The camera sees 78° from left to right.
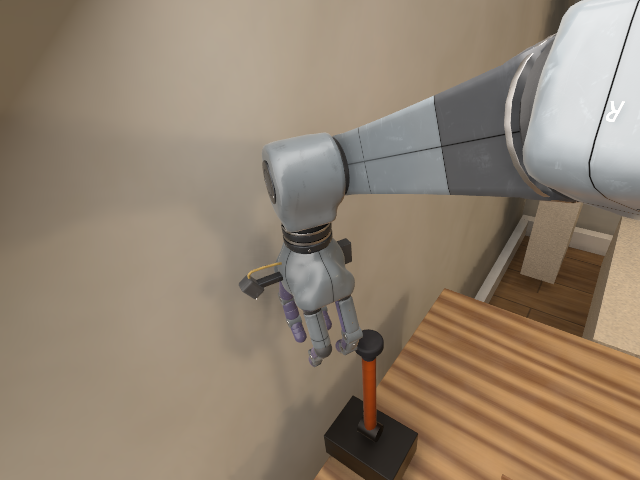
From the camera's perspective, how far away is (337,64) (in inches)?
22.99

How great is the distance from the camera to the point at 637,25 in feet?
0.409

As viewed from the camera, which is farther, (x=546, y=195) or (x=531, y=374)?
(x=531, y=374)

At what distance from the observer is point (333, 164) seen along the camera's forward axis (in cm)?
39.7

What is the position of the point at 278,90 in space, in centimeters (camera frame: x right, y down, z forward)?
(-5.3, -19.1, 50.2)

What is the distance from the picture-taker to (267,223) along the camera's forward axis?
560 mm

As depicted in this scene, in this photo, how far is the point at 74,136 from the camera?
0.328 meters

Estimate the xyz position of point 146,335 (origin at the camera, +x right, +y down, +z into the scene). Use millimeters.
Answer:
(-197, 108, 446)

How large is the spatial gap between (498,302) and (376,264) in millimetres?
1551

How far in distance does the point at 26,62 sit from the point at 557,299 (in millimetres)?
2451

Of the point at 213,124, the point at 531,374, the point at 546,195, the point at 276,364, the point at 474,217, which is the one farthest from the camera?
the point at 474,217

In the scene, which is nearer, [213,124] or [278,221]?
[213,124]

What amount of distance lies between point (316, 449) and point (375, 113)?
77.7cm

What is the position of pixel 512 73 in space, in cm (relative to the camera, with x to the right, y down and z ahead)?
(8.8, -7.6, 18.0)

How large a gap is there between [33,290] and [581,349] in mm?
1024

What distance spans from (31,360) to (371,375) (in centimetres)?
42.7

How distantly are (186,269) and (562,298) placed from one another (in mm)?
2275

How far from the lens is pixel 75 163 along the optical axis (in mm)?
335

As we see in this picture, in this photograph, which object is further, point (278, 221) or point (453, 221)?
point (453, 221)

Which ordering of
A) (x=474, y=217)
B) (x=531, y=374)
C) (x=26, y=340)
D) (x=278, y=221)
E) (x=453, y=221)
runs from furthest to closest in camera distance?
(x=474, y=217)
(x=453, y=221)
(x=531, y=374)
(x=278, y=221)
(x=26, y=340)

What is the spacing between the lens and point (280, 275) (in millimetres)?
482

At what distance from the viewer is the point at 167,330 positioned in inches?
18.45

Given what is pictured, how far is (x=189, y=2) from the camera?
1.229 ft
